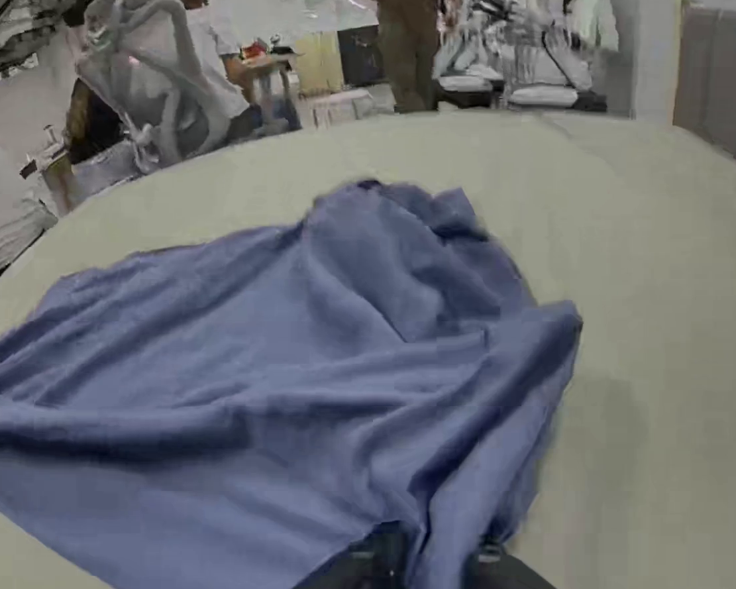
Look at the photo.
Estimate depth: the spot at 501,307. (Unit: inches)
9.0
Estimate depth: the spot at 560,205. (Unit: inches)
13.8
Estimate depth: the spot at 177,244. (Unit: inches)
18.0
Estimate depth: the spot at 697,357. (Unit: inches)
6.6
